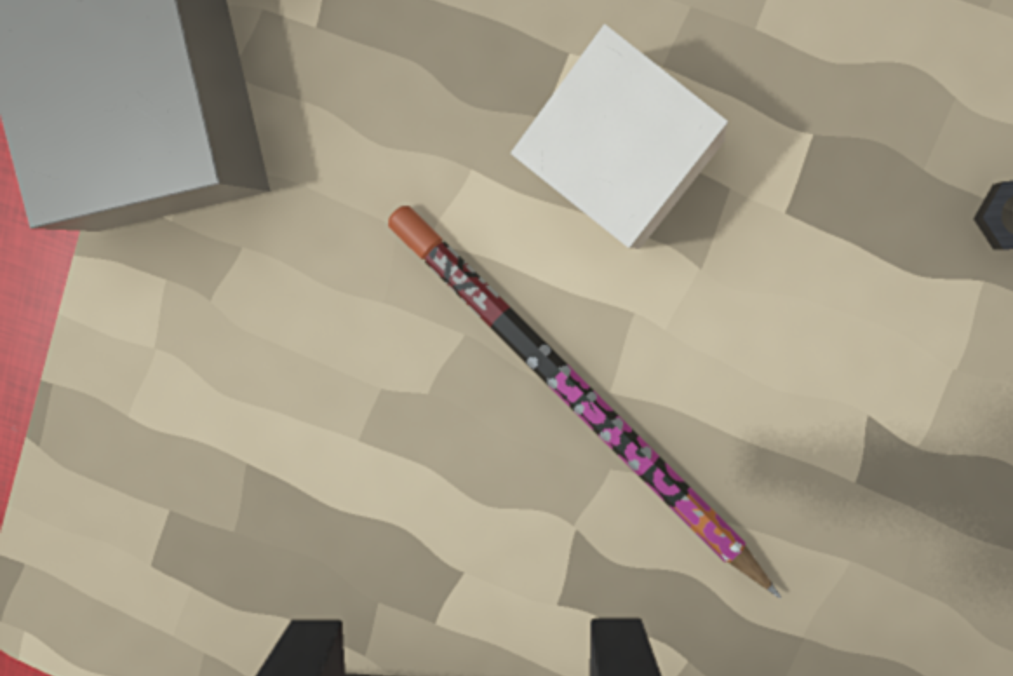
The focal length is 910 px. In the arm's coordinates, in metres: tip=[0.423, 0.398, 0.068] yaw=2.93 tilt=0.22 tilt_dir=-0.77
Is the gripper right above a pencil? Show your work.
Pencil: at (576, 392)
Spot straight below the gripper: (574, 478)
Gap right in the picture ≈ 0.002 m
Gap up in the picture ≈ 0.025 m
Picture right, in the arm's axes = (cos(yaw), sin(yaw)) = (cos(2.93), sin(2.93)) = (-0.978, 0.210)
Picture up, in the arm's axes = (-sin(yaw), cos(yaw)) = (-0.210, -0.978)
Move = gap right * picture right + gap up * picture up = 0.002 * (-0.978, 0.210) + 0.025 * (-0.210, -0.978) = (-0.007, -0.024) m
New position = tip + move = (0.423, 0.398) + (-0.007, -0.024) = (0.416, 0.374) m
Length of the move = sqrt((-0.007)^2 + (-0.024)^2) = 0.025 m
Lined up (within 0.02 m)? 0.025 >= 0.02, so no
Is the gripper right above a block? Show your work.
Block: at (622, 138)
Spot straight below the gripper: (574, 478)
Gap right in the picture ≈ 0.015 m
Gap up in the picture ≈ 0.086 m
Picture right, in the arm's axes = (cos(yaw), sin(yaw)) = (cos(2.93), sin(2.93)) = (-0.978, 0.210)
Picture up, in the arm's axes = (-sin(yaw), cos(yaw)) = (-0.210, -0.978)
Move = gap right * picture right + gap up * picture up = 0.015 * (-0.978, 0.210) + 0.086 * (-0.210, -0.978) = (-0.033, -0.081) m
New position = tip + move = (0.423, 0.398) + (-0.033, -0.081) = (0.390, 0.317) m
Length of the move = sqrt((-0.033)^2 + (-0.081)^2) = 0.087 m
Lined up (within 0.02 m)? 0.087 >= 0.02, so no
